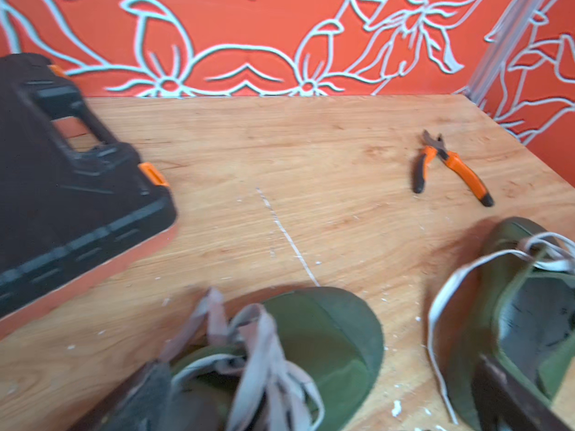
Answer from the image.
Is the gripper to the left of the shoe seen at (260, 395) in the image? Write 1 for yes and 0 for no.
0
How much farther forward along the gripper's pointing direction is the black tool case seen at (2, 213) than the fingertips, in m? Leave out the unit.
0.124
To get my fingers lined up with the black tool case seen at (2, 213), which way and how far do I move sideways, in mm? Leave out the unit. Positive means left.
219
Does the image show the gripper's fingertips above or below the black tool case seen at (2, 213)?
below
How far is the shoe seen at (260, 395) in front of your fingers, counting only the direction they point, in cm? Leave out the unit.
3.1
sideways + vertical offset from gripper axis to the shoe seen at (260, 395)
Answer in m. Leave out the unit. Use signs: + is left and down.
(0.029, 0.060)
